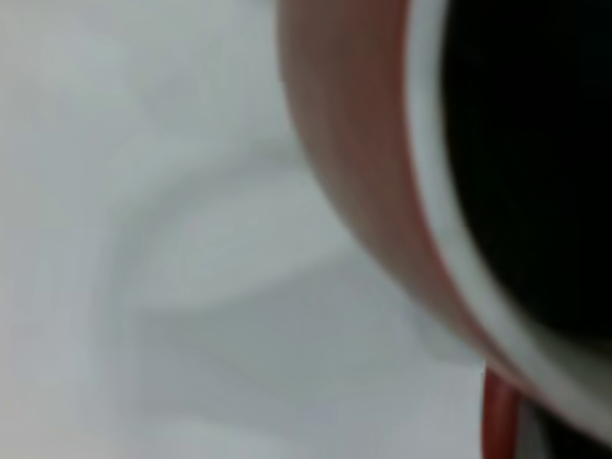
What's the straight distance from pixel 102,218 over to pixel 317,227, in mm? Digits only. 46
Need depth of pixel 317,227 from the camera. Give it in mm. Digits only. 198
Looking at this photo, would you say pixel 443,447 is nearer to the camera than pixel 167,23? No
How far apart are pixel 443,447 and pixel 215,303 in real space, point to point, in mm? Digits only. 63
